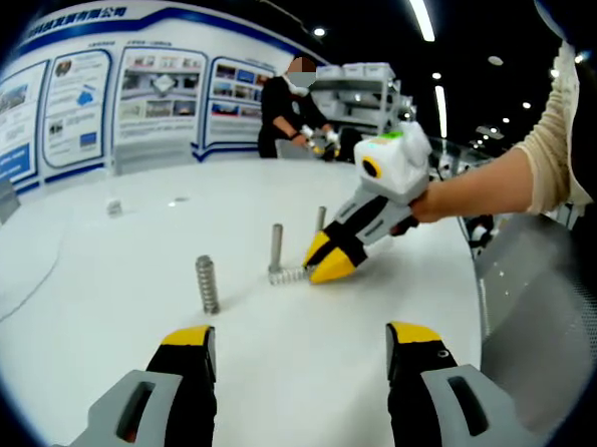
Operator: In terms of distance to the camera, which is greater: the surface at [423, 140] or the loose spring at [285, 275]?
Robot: loose spring at [285, 275]
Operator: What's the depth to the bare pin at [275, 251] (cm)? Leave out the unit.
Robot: 23.6
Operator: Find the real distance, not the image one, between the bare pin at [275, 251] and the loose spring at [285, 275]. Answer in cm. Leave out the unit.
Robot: 3.0
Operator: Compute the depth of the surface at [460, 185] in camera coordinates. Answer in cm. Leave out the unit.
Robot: 21.4
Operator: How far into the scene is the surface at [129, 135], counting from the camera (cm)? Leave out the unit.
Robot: 135.6
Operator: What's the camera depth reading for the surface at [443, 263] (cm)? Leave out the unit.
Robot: 29.9
